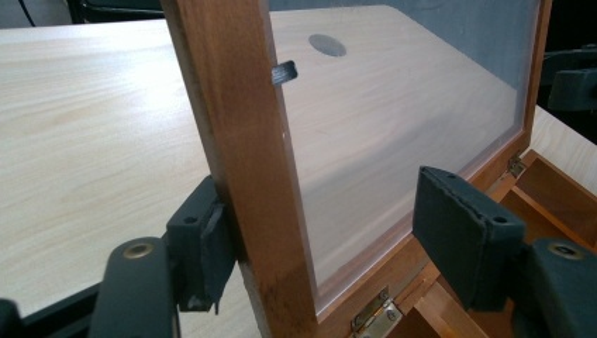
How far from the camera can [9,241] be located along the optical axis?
151mm

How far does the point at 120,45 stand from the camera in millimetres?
267

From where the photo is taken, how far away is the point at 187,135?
0.22m

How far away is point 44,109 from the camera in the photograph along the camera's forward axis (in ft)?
0.67

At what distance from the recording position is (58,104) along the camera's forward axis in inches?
8.24

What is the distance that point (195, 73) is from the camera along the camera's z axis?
0.06m

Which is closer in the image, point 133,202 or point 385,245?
point 385,245

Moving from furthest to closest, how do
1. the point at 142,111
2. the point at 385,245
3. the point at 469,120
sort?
the point at 142,111
the point at 469,120
the point at 385,245

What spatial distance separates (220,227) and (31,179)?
0.17m

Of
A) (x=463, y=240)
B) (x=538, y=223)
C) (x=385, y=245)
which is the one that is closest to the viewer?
(x=463, y=240)

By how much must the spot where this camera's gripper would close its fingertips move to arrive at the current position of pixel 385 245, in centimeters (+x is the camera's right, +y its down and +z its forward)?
(2.5, 2.3, 0.9)

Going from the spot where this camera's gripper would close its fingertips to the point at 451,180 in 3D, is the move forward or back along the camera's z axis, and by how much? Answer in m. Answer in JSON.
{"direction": "back", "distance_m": 0.029}

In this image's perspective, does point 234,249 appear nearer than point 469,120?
Yes

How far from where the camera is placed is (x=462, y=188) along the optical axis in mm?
80

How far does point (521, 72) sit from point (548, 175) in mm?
78

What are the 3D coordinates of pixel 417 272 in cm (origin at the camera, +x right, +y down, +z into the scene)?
(5.4, 4.7, 13.8)

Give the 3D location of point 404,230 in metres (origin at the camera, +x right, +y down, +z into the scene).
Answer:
(0.047, 0.027, 0.135)

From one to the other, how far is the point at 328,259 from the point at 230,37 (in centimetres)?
7.2

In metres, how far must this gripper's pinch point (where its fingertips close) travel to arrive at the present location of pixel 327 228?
0.02

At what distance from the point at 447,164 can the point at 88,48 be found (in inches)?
11.32

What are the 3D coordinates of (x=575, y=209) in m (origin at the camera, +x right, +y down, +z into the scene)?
(0.195, 0.028, 0.214)

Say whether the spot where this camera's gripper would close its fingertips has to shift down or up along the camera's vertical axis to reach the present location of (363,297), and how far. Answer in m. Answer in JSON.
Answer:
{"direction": "down", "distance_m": 0.039}

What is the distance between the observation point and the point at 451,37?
142 millimetres

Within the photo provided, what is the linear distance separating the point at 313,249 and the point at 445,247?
0.122 ft

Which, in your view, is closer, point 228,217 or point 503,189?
point 228,217

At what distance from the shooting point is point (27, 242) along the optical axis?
0.15 metres
